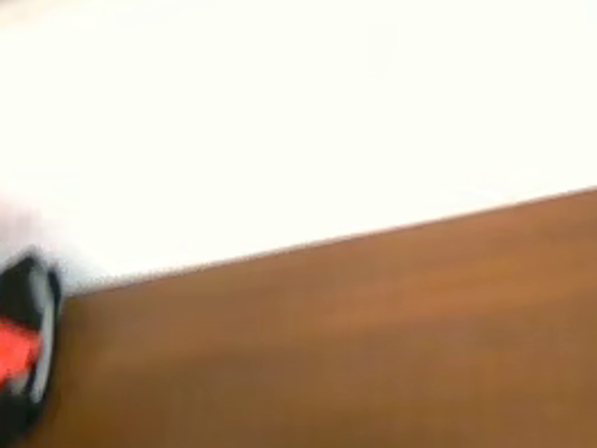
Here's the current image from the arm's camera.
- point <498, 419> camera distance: 25.1 inches
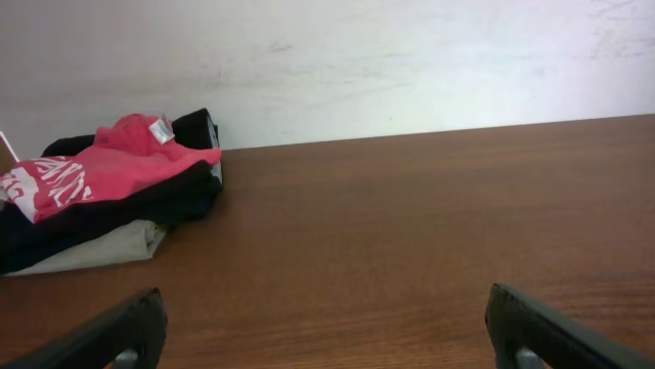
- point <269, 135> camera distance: 24.6 inches
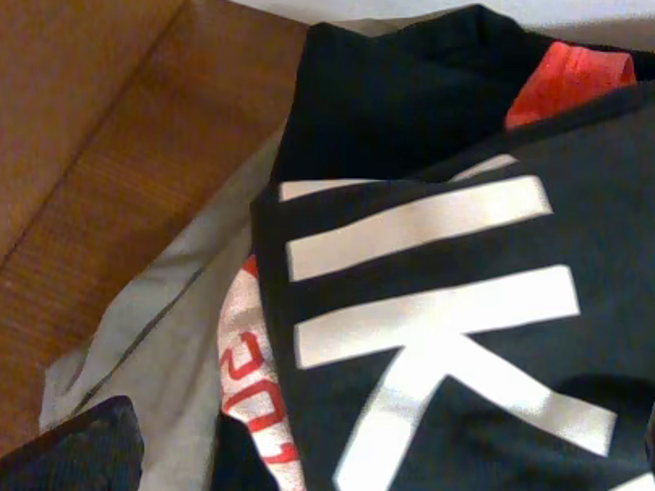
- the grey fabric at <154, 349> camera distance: 10.3 inches
